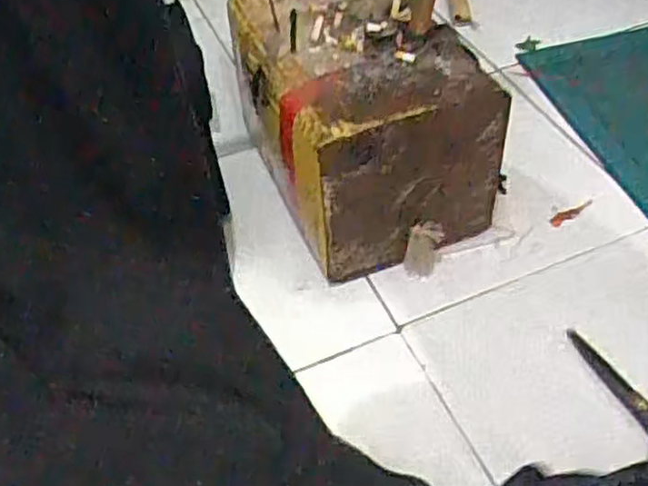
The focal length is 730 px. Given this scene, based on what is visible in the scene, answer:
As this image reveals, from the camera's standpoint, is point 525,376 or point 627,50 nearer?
point 525,376

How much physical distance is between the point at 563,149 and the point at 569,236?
0.429 feet

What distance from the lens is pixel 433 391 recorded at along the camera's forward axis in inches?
33.10

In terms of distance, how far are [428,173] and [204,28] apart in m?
0.80

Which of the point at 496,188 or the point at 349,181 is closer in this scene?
the point at 349,181

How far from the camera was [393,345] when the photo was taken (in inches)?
33.84

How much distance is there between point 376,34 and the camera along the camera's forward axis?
0.87 metres

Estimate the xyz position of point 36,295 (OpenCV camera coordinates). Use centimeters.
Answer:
(-29.7, 5.4, 76.7)

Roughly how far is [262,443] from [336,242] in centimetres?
25.7

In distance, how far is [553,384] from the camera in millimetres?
846

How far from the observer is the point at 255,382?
785 millimetres

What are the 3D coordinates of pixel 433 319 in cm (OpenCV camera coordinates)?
(13.1, 9.1, 87.3)

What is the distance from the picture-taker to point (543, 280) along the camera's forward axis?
3.007 ft

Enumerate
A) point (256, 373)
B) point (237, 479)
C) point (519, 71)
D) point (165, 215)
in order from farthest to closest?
point (519, 71), point (165, 215), point (256, 373), point (237, 479)

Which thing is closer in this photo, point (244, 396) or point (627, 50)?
point (244, 396)

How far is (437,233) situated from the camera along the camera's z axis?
3.037 ft

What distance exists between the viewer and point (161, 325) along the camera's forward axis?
792 millimetres

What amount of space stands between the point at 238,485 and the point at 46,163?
1.336ft

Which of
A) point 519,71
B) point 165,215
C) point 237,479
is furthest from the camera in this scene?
point 519,71

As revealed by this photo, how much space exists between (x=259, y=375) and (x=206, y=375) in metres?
0.06

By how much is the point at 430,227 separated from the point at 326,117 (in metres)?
0.21

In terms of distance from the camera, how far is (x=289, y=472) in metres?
0.72

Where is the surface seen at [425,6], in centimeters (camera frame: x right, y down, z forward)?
(11.9, -27.6, 83.5)
